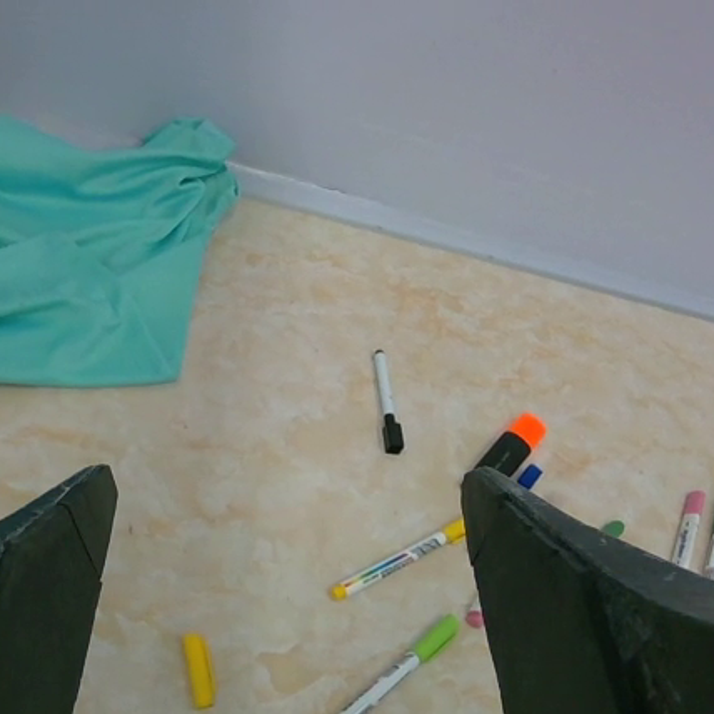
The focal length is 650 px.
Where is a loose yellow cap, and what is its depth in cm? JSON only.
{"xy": [197, 669], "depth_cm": 38.0}
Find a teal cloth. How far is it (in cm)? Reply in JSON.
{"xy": [14, 269], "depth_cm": 49.4}
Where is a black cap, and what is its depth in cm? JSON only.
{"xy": [391, 437], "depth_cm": 51.6}
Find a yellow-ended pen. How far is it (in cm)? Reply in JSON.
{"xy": [399, 563], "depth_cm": 45.4}
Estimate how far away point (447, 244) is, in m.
0.72
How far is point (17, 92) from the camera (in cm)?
65.2
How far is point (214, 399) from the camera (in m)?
0.51
